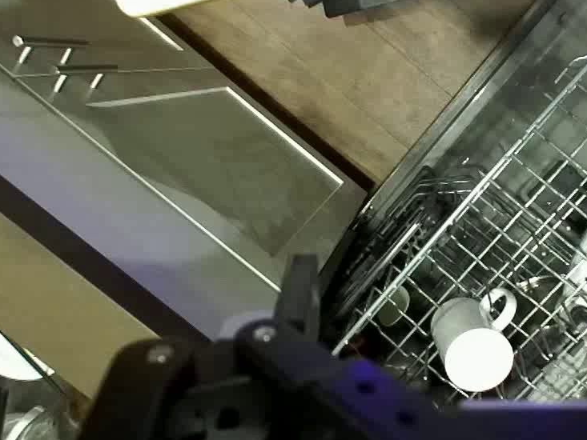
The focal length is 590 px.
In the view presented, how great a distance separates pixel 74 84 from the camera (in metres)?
0.825

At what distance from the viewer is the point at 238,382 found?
0.113 m

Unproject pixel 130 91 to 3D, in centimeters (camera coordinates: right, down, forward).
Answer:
(-23.8, -19.0, 90.8)

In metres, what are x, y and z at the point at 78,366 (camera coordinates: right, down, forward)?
(-0.204, 0.141, 0.597)

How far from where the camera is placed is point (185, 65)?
1.173 meters

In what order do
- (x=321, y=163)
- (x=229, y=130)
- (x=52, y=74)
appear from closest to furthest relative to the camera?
(x=52, y=74)
(x=229, y=130)
(x=321, y=163)

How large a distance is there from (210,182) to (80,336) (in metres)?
0.310

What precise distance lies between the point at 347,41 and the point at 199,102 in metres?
0.426

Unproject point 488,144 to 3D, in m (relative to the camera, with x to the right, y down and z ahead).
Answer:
(0.373, -0.145, 1.086)

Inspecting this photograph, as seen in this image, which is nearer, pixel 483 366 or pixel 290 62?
pixel 483 366

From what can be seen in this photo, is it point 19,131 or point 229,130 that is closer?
point 19,131

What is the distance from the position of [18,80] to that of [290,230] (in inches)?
15.26

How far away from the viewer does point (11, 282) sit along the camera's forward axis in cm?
58.9

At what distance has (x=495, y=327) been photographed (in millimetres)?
678

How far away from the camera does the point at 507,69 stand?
1040 millimetres

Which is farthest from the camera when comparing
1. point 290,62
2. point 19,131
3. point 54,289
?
point 290,62

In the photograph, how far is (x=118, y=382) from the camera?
0.106m

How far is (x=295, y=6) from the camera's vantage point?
132.4 centimetres

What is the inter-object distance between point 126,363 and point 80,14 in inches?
41.70

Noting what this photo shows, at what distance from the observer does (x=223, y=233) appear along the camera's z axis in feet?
2.422

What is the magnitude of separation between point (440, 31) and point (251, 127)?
1.574ft

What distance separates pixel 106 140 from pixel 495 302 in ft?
1.722

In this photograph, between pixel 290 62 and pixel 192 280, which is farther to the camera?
pixel 290 62
